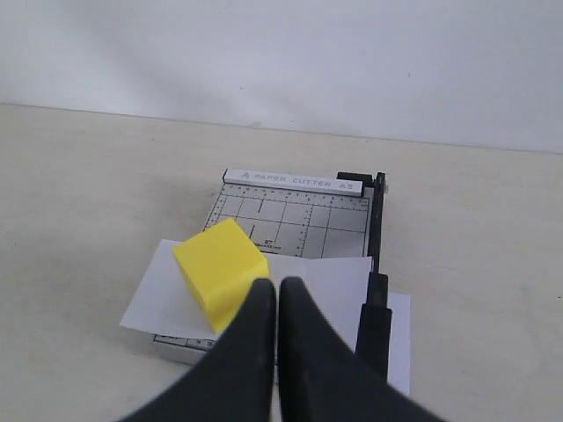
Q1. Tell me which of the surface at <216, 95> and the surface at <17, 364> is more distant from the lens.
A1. The surface at <216, 95>.

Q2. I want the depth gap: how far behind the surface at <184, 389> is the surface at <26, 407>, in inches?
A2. by 12.6 in

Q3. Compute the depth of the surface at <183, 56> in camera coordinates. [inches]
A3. The surface at <183, 56> sits about 23.8 in away.

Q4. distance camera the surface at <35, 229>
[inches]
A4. Somewhere near 21.5 in.

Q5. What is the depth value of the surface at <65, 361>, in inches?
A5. About 16.4 in from the camera.

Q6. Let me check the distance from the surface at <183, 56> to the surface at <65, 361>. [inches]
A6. I get 15.7 in.

